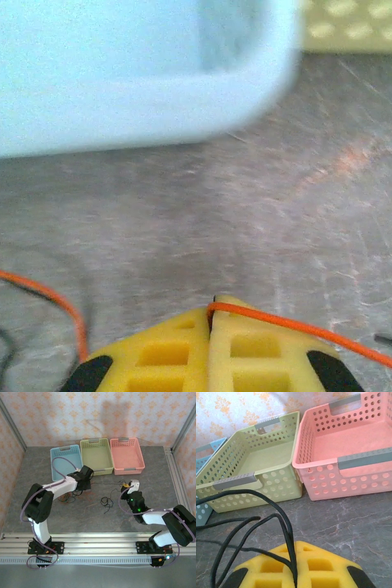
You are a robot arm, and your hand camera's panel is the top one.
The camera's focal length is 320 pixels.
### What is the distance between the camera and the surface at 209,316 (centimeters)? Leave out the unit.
8.1

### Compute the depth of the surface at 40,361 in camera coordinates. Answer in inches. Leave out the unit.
5.3

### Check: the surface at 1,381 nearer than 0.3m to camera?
Yep

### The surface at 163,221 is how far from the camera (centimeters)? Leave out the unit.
13.7

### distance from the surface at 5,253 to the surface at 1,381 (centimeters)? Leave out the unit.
5.3

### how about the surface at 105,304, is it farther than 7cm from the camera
Yep

